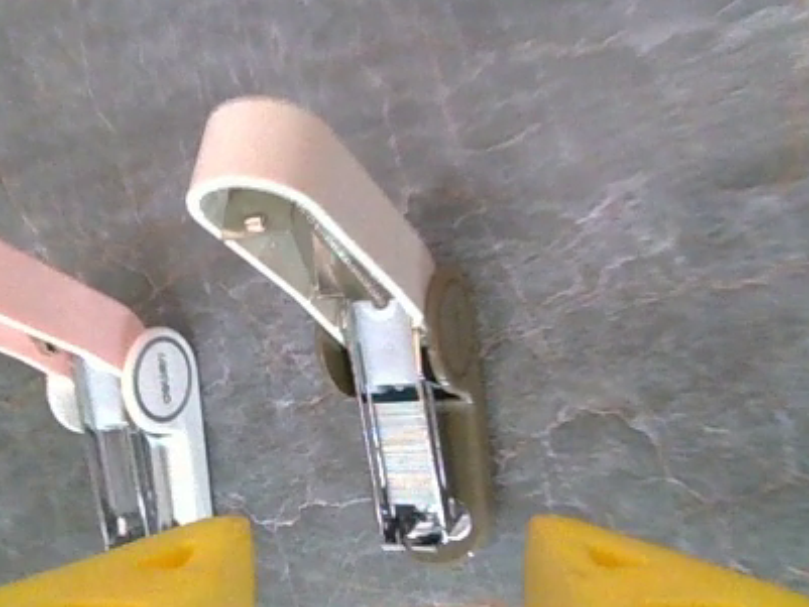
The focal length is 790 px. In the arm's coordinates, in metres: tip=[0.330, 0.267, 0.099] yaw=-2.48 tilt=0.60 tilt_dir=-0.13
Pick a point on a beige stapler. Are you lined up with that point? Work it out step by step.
Beige stapler: at (380, 366)
Spot straight below the gripper: (558, 406)
Error right in the image ≈ -0.031 m
Error up in the image ≈ 0.010 m
Image right, in the arm's axes = (cos(yaw), sin(yaw)) = (cos(-2.48), sin(-2.48)) = (-0.789, -0.614)
Image up, in the arm's axes = (-sin(yaw), cos(yaw)) = (0.614, -0.789)
Move = error right × image right + error up × image up = -0.031 × (-0.789, -0.614) + 0.010 × (0.614, -0.789) = (0.031, 0.011) m
Target = tip + move = (0.330, 0.267) + (0.031, 0.011) = (0.361, 0.278) m
Length of the move = √(0.031² + 0.011²) = 0.033 m
Lined up (within 0.02 m)? 0.033 ≥ 0.02, so no
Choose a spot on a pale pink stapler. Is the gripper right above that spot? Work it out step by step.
Pale pink stapler: at (75, 345)
Spot straight below the gripper: (558, 406)
Error right in the image ≈ -0.097 m
Error up in the image ≈ 0.012 m
Image right, in the arm's axes = (cos(yaw), sin(yaw)) = (cos(-2.48), sin(-2.48)) = (-0.789, -0.614)
Image up, in the arm's axes = (-sin(yaw), cos(yaw)) = (0.614, -0.789)
Move = error right × image right + error up × image up = -0.097 × (-0.789, -0.614) + 0.012 × (0.614, -0.789) = (0.084, 0.050) m
Target = tip + move = (0.330, 0.267) + (0.084, 0.050) = (0.414, 0.317) m
Length of the move = √(0.084² + 0.050²) = 0.098 m
Lined up (within 0.02 m)? 0.098 ≥ 0.02, so no
